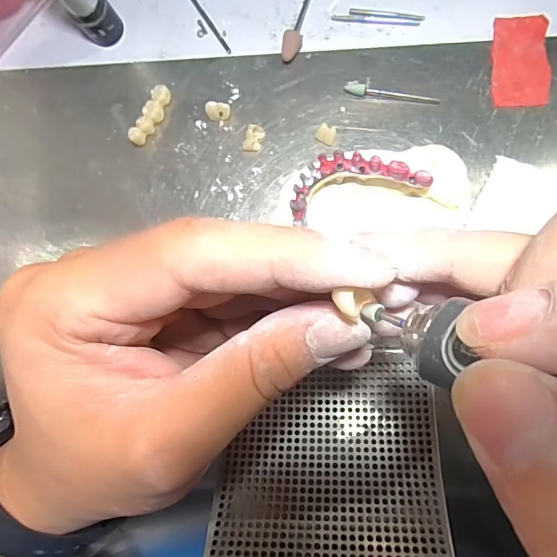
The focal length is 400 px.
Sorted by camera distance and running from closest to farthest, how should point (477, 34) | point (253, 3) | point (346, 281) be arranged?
1. point (346, 281)
2. point (477, 34)
3. point (253, 3)

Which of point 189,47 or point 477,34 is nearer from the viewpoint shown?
point 477,34

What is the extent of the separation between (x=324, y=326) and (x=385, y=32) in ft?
0.58

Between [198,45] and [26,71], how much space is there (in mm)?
97

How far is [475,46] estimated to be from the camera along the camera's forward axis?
0.20 m

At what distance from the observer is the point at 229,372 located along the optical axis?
0.10 meters

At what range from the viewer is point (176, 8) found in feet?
0.75

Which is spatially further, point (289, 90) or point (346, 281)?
point (289, 90)

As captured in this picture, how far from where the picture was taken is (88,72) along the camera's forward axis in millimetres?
233

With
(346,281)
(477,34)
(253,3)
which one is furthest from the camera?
(253,3)

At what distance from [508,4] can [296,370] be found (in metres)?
0.21

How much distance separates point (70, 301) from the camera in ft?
0.32

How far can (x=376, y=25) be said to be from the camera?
210mm

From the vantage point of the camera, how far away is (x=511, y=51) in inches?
7.72

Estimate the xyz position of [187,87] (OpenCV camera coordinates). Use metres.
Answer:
(-0.047, -0.100, 0.224)

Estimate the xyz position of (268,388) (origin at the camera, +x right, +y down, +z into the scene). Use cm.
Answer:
(-0.2, 2.9, 10.5)

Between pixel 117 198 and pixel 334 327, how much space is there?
0.17 meters

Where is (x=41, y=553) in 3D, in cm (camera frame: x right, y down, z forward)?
(-8.3, 9.8, 14.3)

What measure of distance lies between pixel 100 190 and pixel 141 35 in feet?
0.28

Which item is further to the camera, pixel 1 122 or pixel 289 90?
pixel 1 122

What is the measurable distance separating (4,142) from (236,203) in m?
0.14

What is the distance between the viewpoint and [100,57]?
234 millimetres

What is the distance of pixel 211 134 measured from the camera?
218 mm
